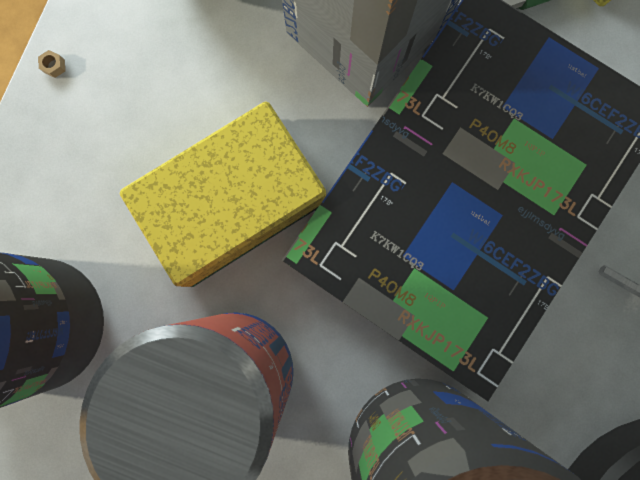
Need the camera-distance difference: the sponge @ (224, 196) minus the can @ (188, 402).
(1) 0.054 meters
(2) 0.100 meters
(2) 0.100 meters

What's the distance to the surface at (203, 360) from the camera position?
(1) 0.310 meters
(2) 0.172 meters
(2) 0.172 meters

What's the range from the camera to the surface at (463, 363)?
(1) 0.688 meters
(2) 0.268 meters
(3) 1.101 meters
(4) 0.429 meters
(2) 0.268 meters

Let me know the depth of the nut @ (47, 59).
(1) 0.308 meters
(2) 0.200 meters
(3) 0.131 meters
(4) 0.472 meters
(1) 0.308 meters

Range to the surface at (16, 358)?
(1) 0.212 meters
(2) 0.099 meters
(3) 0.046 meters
(1) 0.212 meters

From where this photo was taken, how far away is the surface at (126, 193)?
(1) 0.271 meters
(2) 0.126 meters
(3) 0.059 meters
(1) 0.271 meters

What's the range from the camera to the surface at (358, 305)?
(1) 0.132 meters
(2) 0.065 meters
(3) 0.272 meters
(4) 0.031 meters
(3) 0.272 meters

